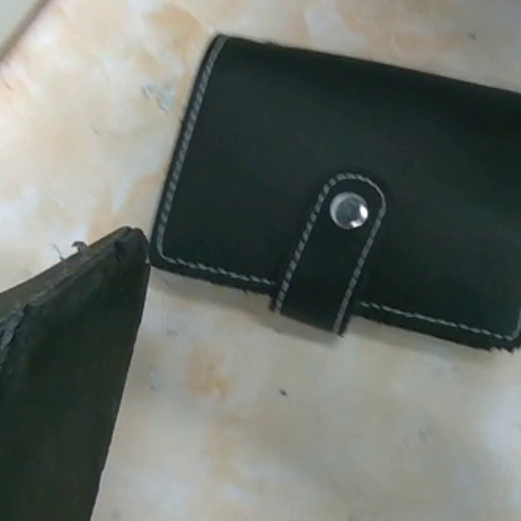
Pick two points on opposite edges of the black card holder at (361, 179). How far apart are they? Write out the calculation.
Real span: about 7.7 cm
Opposite edges: (332, 330), (380, 64)
Apparent span = sqrt((380 - 332)^2 + (330 - 64)^2) = 270 px
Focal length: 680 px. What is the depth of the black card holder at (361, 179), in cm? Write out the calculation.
Distance = focal length * real span / apparent span = 680 * 7.7 / 270 = 19.4 cm
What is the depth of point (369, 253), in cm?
17.7
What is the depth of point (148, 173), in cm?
20.9
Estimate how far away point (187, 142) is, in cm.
18.9
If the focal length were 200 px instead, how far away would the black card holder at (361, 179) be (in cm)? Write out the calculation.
Distance = focal length * real span / apparent span = 200 * 7.7 / 270 = 5.7 cm
